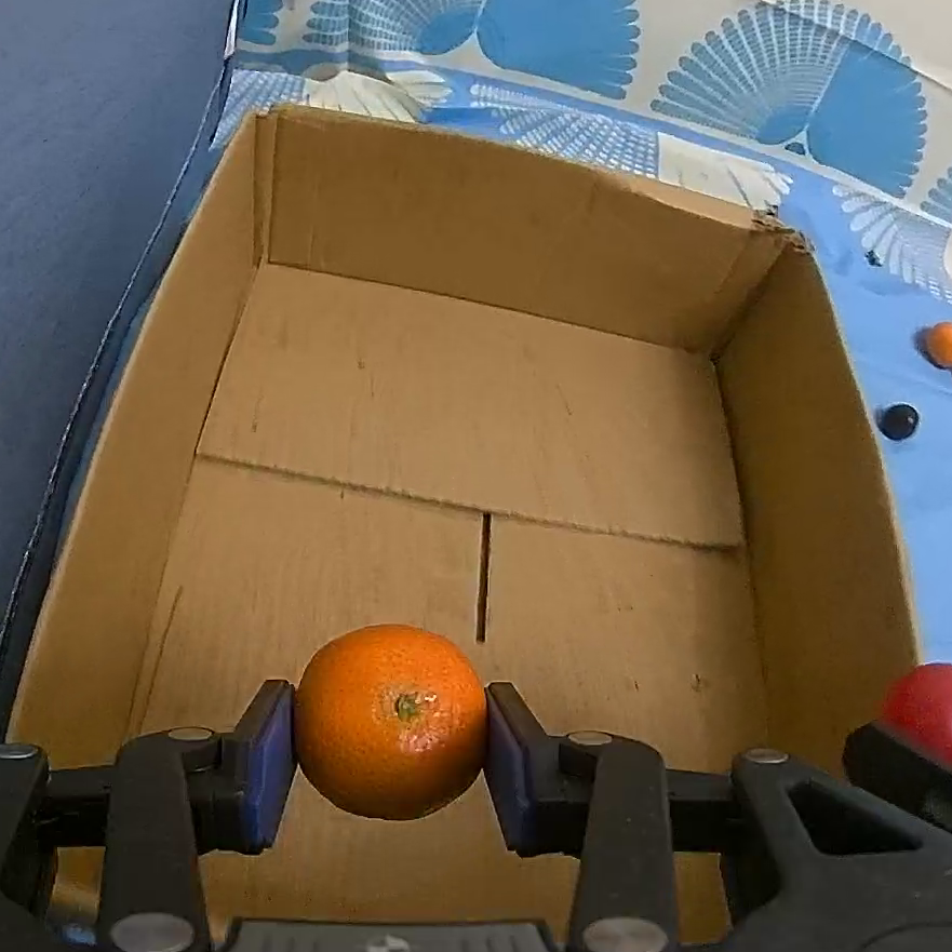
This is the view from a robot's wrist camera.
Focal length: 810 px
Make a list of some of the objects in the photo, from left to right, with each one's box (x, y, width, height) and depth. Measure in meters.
- cardboard box: [14, 110, 905, 819]; 0.388 m
- small black ball: [879, 403, 41, 38]; 0.451 m

